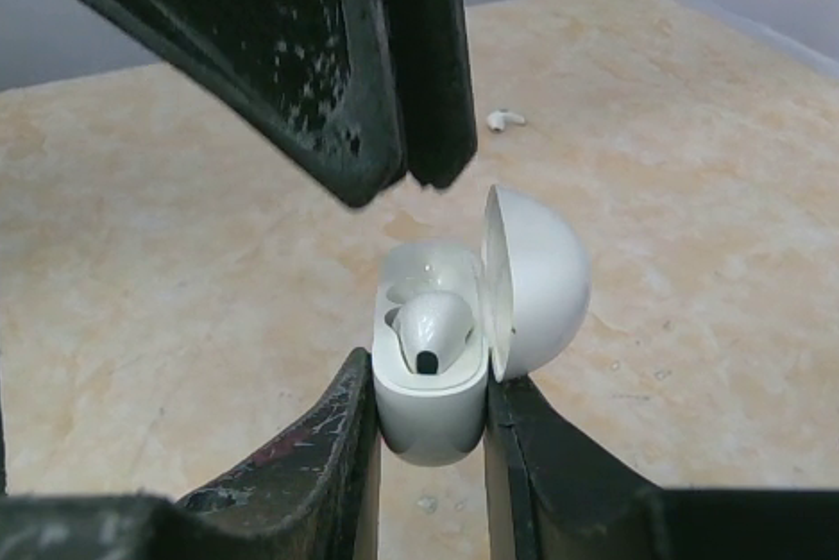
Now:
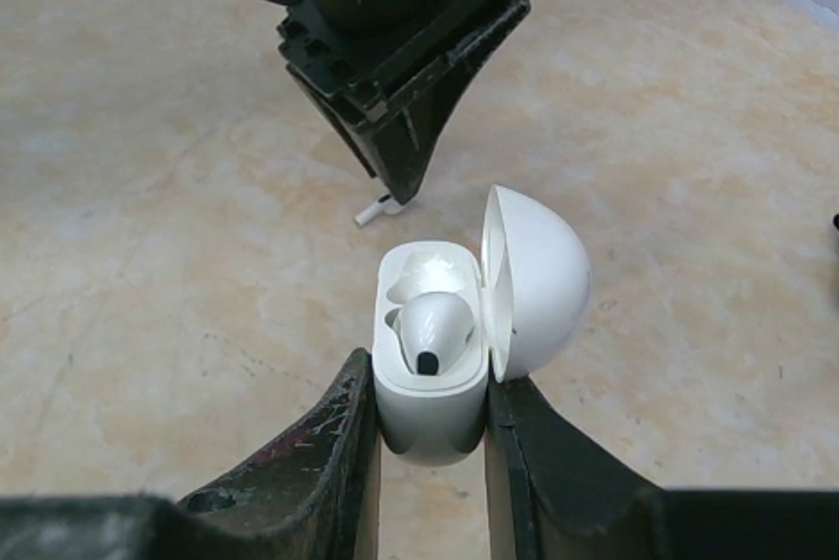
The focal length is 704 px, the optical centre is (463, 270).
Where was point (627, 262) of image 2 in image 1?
[682, 333]
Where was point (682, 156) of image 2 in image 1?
[740, 232]
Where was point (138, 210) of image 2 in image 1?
[227, 279]
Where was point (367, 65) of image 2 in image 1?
moved
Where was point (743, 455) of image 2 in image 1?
hidden
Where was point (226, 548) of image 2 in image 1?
on the gripper
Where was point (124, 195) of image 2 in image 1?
[216, 267]
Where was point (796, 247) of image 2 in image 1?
out of view
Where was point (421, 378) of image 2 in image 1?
moved
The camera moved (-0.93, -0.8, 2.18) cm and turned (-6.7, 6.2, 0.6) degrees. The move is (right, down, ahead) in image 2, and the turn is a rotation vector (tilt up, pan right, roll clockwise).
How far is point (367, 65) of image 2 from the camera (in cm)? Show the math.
Same point in image 1: it moved, so can't triangulate
Depth by eye: about 28.5 cm
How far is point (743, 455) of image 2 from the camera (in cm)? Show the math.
Same point in image 1: hidden, so can't triangulate
Depth by eye: about 31.4 cm
